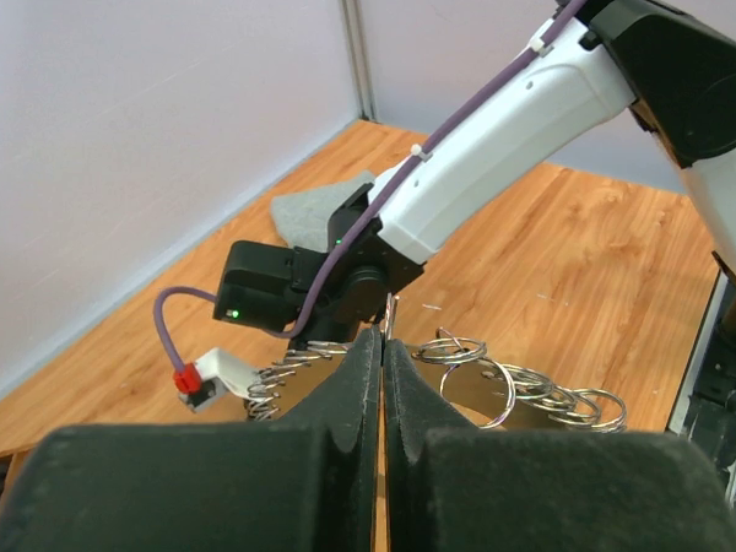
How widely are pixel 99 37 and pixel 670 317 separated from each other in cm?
79.2

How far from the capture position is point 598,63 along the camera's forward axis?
0.868 ft

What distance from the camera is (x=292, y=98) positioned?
35.52 inches

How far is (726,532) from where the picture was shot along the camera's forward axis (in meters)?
0.029

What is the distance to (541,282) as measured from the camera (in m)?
0.632

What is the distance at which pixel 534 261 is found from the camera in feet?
2.172

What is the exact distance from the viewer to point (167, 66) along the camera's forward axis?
0.698 m

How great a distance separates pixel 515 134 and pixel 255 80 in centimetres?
64.6

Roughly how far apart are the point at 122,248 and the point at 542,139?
651 millimetres

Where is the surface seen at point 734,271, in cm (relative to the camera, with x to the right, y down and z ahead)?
(32.5, -0.4, 40.9)

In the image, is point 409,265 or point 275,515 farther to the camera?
point 409,265

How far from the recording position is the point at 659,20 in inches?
9.40

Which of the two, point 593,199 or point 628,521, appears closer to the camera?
point 628,521

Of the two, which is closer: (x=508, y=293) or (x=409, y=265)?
(x=409, y=265)

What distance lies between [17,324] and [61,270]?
0.291 ft

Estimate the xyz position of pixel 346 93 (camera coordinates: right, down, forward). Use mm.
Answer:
(-45, -382, 1012)

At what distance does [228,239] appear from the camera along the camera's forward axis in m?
0.802

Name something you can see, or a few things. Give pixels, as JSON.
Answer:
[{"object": "keyring", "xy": [524, 385]}]
